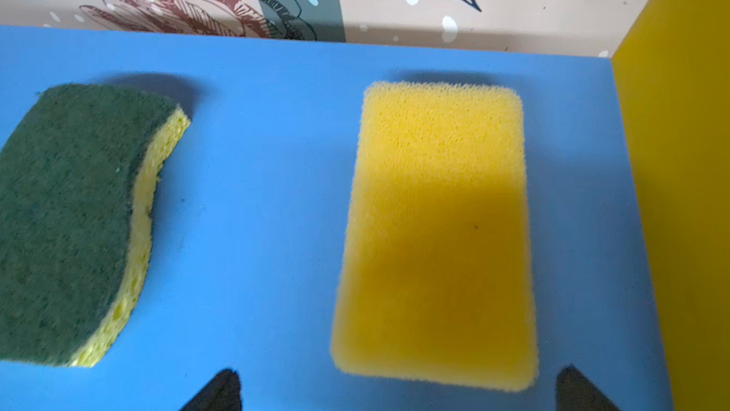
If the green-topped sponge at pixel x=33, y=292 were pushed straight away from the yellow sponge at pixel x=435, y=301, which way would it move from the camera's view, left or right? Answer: Left.
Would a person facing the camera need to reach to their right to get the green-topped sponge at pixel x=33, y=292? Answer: Yes.
